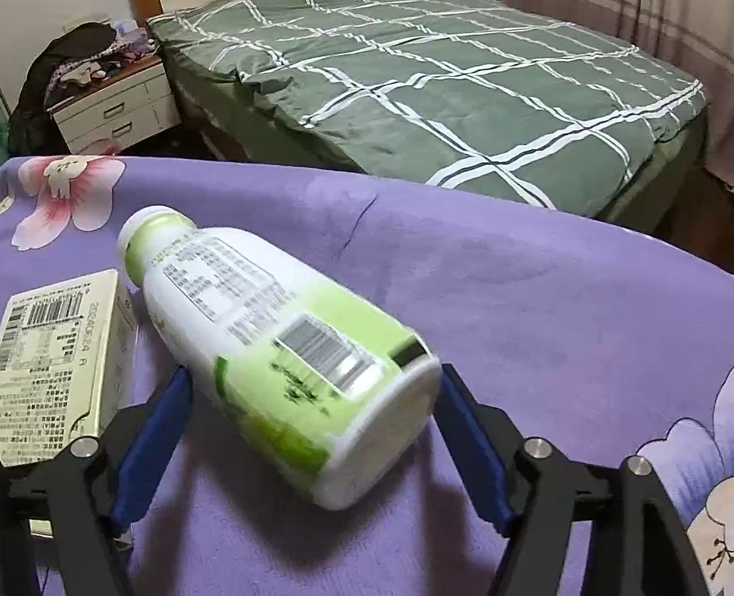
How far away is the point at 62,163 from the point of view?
0.709ft

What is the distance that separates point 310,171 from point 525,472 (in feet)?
0.55

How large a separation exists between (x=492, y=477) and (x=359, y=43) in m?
1.18

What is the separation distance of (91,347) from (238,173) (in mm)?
120

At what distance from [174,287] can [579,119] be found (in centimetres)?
77.8

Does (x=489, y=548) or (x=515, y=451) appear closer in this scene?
(x=515, y=451)

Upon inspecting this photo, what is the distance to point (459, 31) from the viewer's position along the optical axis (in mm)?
1075

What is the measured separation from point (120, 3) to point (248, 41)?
108.4cm

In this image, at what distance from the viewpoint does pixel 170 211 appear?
147 mm

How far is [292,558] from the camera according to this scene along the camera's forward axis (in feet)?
0.34

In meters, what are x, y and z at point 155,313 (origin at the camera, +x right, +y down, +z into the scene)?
(-0.069, 0.006, 0.114)

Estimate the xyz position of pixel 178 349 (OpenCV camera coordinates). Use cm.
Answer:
(-5.7, 1.6, 10.6)

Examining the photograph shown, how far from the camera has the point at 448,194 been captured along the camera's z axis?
179 mm

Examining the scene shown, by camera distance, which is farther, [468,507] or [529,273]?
[529,273]

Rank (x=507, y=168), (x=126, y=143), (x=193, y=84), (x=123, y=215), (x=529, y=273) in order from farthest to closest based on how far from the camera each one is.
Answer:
(x=126, y=143)
(x=193, y=84)
(x=507, y=168)
(x=123, y=215)
(x=529, y=273)

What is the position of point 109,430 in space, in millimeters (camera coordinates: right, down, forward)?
(-61, 34, 75)

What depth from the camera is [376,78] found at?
0.74m

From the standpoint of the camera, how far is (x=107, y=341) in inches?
4.74

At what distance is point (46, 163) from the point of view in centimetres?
22.3

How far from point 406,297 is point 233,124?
1.01 meters

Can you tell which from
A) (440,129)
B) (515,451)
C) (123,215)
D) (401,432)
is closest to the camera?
(515,451)

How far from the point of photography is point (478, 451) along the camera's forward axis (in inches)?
3.34

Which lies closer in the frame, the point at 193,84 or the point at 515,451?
the point at 515,451
